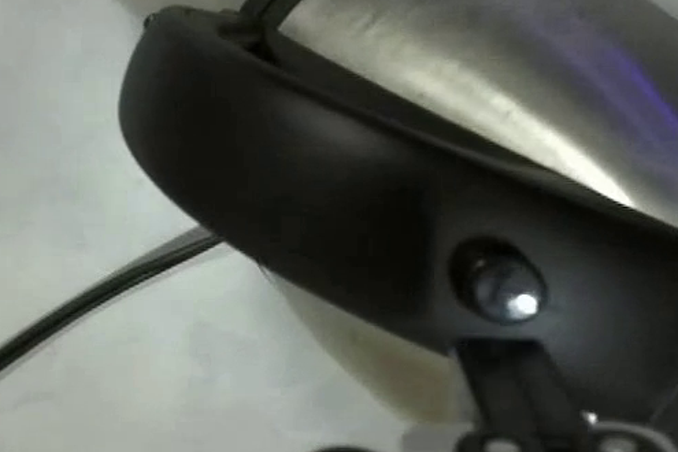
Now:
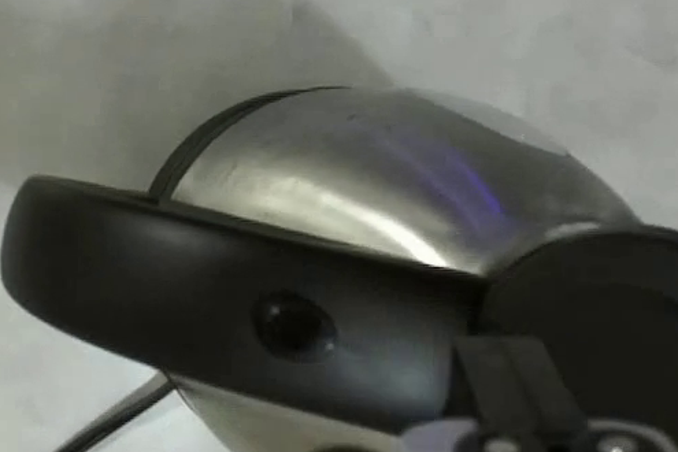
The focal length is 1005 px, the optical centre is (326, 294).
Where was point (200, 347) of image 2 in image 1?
[379, 284]
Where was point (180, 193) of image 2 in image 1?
[292, 28]
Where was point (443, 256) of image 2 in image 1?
[642, 199]
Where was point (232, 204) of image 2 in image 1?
[372, 68]
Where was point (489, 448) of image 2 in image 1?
on the gripper
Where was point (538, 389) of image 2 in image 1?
on the gripper
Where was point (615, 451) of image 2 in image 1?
on the gripper
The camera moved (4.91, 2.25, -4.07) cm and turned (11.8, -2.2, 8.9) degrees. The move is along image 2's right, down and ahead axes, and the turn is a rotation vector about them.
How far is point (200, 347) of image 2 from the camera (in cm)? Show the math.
Match in image 1: (379, 284)
Lens distortion: small
With the camera's turn undone = (379, 284) rotated by (-11.8, 2.2, -8.9) degrees = (433, 482)
Disparity in x = 433 - 200 = 233 px
Pixels from centre = 433 - 326 = 107 px
Depth = (focal length * move right - pixels from centre * move ahead) / disparity = (1005 * 4.91 - 107 * (-4.07)) / 233 = (4934.55 - (-435.49)) / 233 = 5370.04 / 233 = 23.0 cm
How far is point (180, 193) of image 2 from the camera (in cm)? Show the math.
Match in image 1: (292, 28)
Lens distortion: small
With the camera's turn undone = (292, 28) rotated by (-11.8, 2.2, -8.9) degrees = (307, 245)
Disparity in x = 307 - 180 = 127 px
Pixels from centre = 307 - 326 = -19 px
Depth = (focal length * move right - pixels from centre * move ahead) / disparity = (1005 * 4.91 - (-19) * (-4.07)) / 127 = (4934.55 - 77.33) / 127 = 4857.22 / 127 = 38.2 cm
